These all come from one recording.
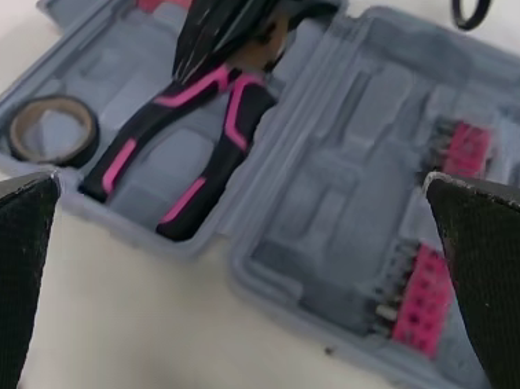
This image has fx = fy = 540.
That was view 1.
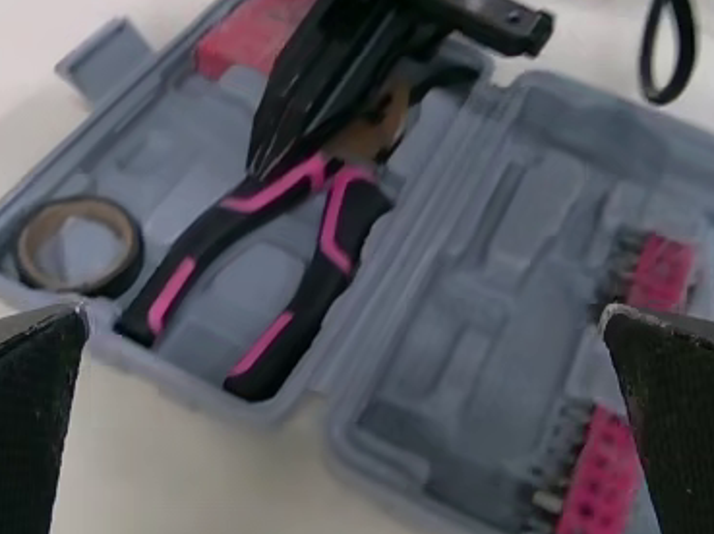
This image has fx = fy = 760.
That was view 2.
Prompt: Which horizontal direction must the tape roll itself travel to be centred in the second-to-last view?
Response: Right.

